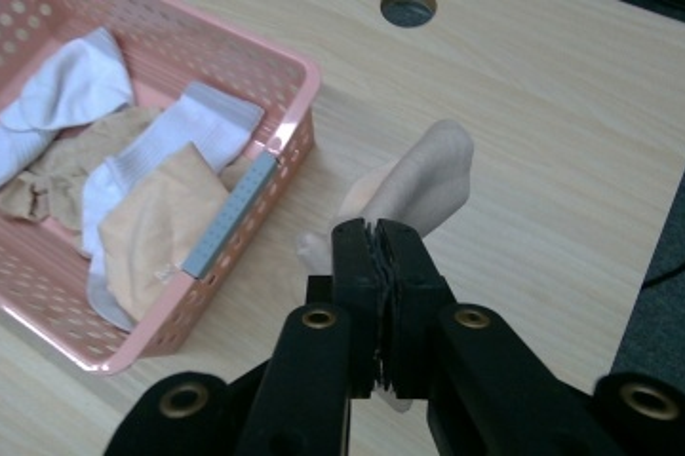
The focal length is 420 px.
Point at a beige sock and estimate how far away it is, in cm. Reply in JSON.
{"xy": [155, 227], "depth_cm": 26.2}
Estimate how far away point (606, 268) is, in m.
0.285
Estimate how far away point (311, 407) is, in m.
0.053
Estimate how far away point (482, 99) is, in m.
0.330
